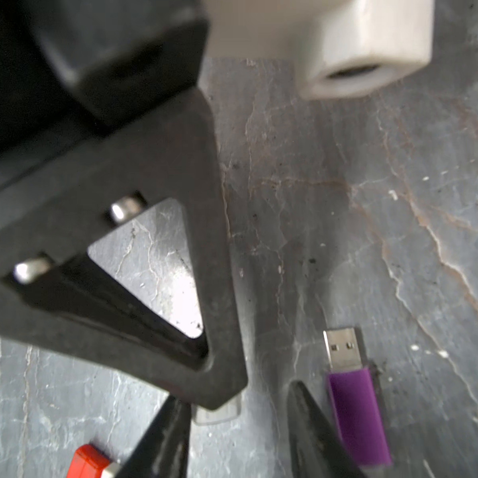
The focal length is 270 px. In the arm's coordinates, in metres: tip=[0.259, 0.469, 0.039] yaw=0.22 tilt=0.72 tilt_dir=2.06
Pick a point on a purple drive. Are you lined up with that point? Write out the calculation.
Purple drive: pixel (357, 413)
Spot straight below the gripper: (245, 392)
Offset right in the picture ≈ 0.040 m
Offset up in the picture ≈ -0.009 m
Picture right, in the arm's axes = (cos(yaw), sin(yaw)) = (cos(0.22), sin(0.22)) = (0.976, 0.218)
Picture up, in the arm's axes = (-sin(yaw), cos(yaw)) = (-0.218, 0.976)
Move = offset right × picture right + offset up × picture up = 0.040 × (0.976, 0.218) + (-0.009) × (-0.218, 0.976) = (0.041, 0.000) m
New position = tip + move = (0.259, 0.469) + (0.041, 0.000) = (0.300, 0.469) m
Length of the move = √(0.041² + 0.000²) = 0.041 m
Lined up (within 0.02 m)? 0.041 ≥ 0.02, so no
